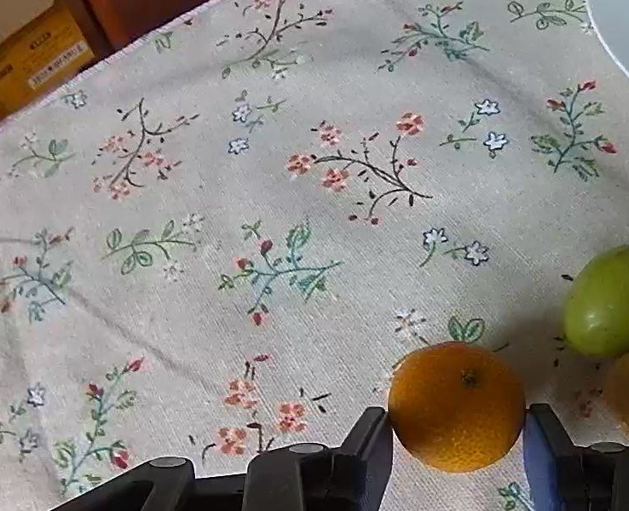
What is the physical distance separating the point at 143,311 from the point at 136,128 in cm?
9.9

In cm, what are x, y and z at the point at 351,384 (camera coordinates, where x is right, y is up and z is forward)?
(1.1, -3.9, 19.2)

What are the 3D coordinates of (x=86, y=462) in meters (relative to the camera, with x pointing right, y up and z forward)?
(-0.080, -0.068, 0.199)

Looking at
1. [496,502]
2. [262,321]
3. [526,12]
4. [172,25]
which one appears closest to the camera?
[496,502]

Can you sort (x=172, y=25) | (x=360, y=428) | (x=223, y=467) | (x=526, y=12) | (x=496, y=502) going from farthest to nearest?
(x=172, y=25), (x=526, y=12), (x=223, y=467), (x=496, y=502), (x=360, y=428)

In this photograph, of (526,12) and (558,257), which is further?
(526,12)

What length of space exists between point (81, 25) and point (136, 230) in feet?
0.488

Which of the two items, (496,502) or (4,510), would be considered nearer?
(496,502)

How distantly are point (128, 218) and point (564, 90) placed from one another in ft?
0.604

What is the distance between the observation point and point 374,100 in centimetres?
25.2

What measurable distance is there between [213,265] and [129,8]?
0.175 meters

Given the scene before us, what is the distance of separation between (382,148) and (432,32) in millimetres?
72

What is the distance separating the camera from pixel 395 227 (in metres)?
0.218

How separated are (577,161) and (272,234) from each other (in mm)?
113

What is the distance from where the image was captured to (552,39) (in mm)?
251

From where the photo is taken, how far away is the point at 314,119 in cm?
25.8

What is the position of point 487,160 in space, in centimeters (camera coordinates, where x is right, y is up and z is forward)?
(6.1, 3.4, 22.1)

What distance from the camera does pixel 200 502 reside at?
3.73 inches

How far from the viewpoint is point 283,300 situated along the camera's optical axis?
0.705ft

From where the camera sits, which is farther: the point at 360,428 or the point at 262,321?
the point at 262,321

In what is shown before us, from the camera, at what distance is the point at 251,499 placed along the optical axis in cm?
8.8

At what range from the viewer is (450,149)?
22.8 centimetres

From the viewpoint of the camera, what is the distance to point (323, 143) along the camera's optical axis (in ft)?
0.820
